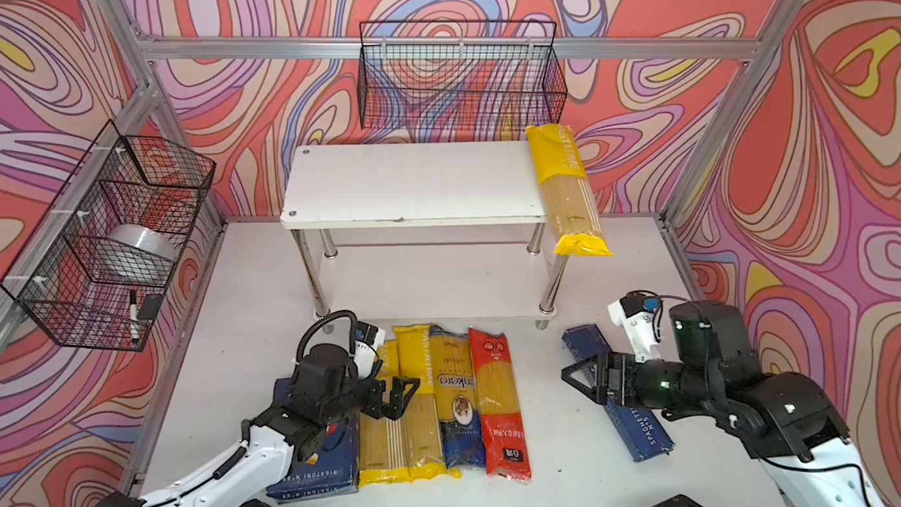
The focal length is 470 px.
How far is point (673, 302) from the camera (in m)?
1.08
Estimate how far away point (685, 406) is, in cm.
54.5
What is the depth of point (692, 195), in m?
1.20
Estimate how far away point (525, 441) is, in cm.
86.9
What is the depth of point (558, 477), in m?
0.83
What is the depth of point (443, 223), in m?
0.75
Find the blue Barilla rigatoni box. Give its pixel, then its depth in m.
(333, 467), 0.773 m
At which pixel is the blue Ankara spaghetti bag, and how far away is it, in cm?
(459, 383), 91.3 cm
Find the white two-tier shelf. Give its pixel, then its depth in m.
(478, 184), 0.802 m
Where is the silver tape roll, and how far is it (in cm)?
(136, 242), 74.8 cm
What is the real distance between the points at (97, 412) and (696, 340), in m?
0.92
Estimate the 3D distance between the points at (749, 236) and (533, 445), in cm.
62.2
